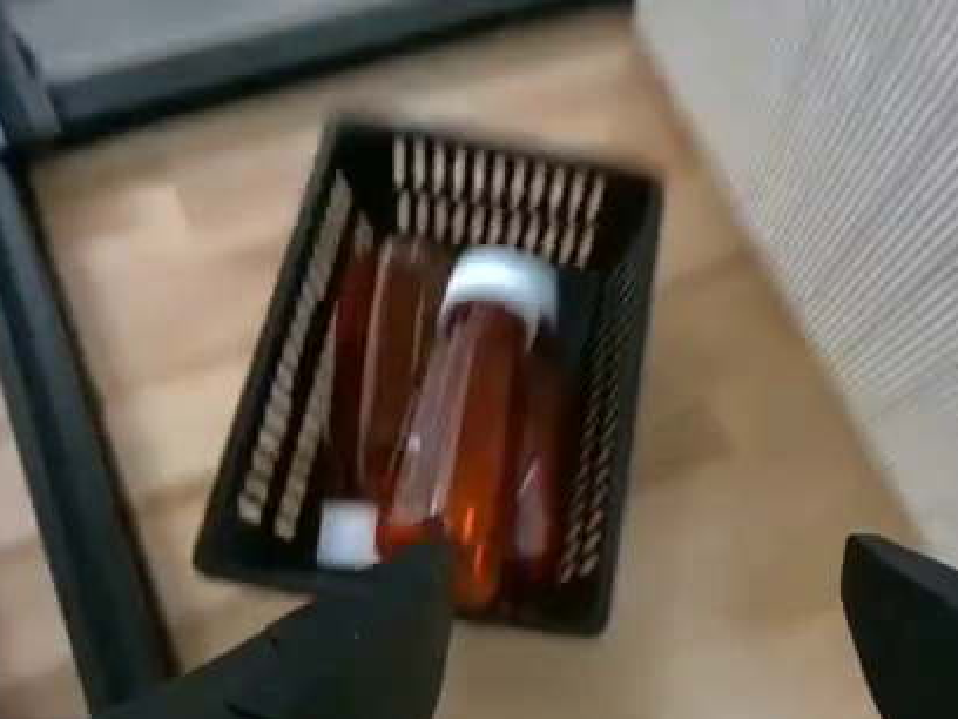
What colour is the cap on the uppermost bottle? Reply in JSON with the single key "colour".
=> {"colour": "white"}
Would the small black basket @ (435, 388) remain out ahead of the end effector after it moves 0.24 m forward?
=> no
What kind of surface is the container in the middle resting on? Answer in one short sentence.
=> It is resting on a light brown, wood-look surface.
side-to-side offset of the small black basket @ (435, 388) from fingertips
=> Roughly 0.054 m to the left for the small black basket @ (435, 388).
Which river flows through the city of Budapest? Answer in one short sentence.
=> The Danube flows through Budapest.
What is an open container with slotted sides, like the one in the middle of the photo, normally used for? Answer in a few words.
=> Holding and organising small items
